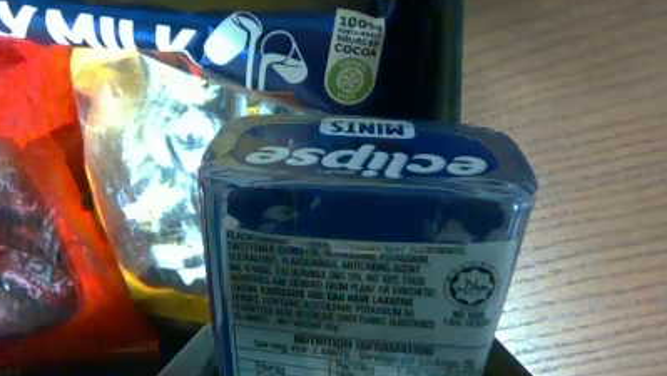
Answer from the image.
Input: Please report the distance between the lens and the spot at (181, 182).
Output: The spot at (181, 182) lies at roughly 13.6 centimetres from the camera.
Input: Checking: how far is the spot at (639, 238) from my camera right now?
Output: Along the camera's viewing axis, the spot at (639, 238) is 17.9 centimetres out.
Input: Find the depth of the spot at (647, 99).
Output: In camera coordinates, the spot at (647, 99) has a depth of 16.6 centimetres.
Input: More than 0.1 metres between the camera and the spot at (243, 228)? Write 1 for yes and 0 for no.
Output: 0
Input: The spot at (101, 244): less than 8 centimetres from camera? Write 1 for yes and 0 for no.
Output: 0
